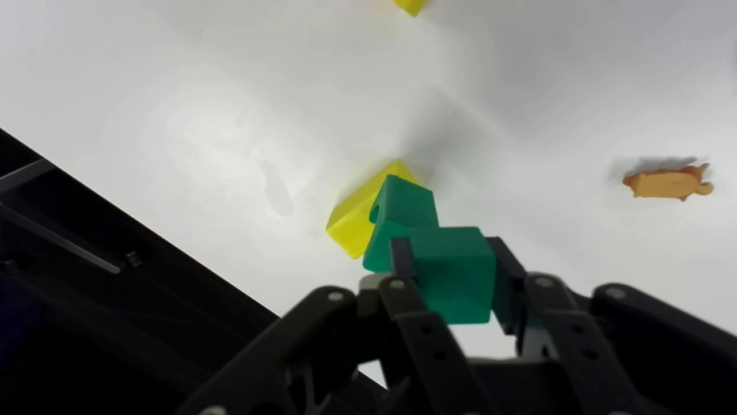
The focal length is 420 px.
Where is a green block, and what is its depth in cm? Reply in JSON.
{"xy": [454, 255], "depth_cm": 15.0}
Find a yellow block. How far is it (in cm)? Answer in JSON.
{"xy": [349, 228], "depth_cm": 26.2}
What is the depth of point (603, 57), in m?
0.24
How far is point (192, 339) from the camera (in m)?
1.30
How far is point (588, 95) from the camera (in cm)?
24.8
